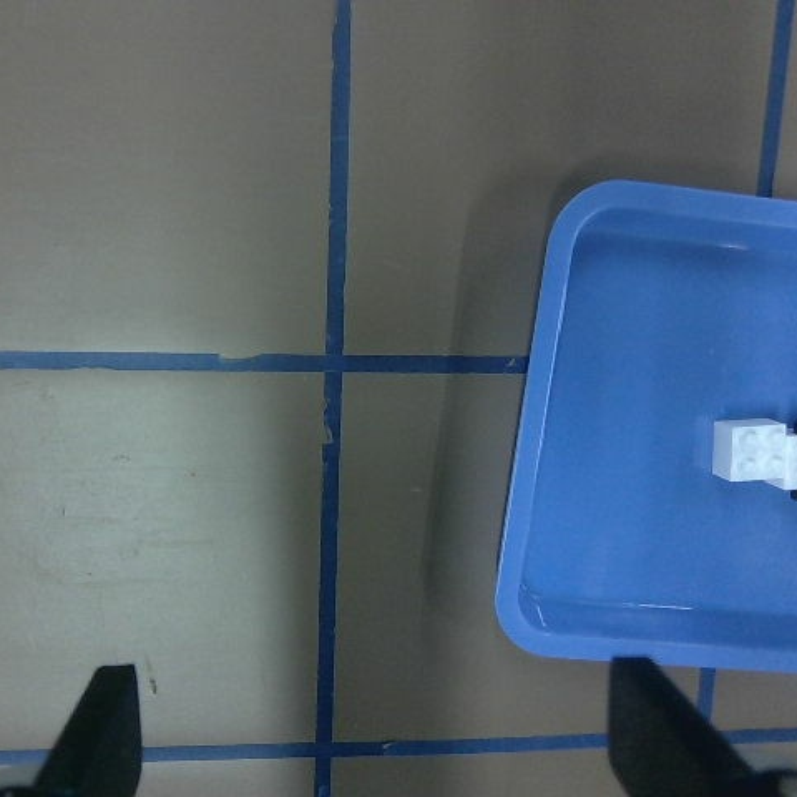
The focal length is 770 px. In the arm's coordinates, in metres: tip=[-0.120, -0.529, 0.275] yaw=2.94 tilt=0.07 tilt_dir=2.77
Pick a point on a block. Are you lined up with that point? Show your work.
Block: pixel (748, 447)
Where the gripper would land: (298, 441)
Offset right in the picture ≈ 0.253 m
Offset up in the picture ≈ -0.008 m
Picture right, in the arm's axes = (cos(yaw), sin(yaw)) = (cos(2.94), sin(2.94)) = (-0.980, 0.200)
Picture up, in the arm's axes = (-sin(yaw), cos(yaw)) = (-0.200, -0.980)
Move = offset right × picture right + offset up × picture up = 0.253 × (-0.980, 0.200) + (-0.008) × (-0.200, -0.980) = (-0.246, 0.058) m
Target = tip + move = (-0.120, -0.529) + (-0.246, 0.058) = (-0.366, -0.471) m
Distance to move = √((-0.246)² + 0.058²) = 0.253 m
Lined up (within 0.02 m)? 0.253 ≥ 0.02, so no
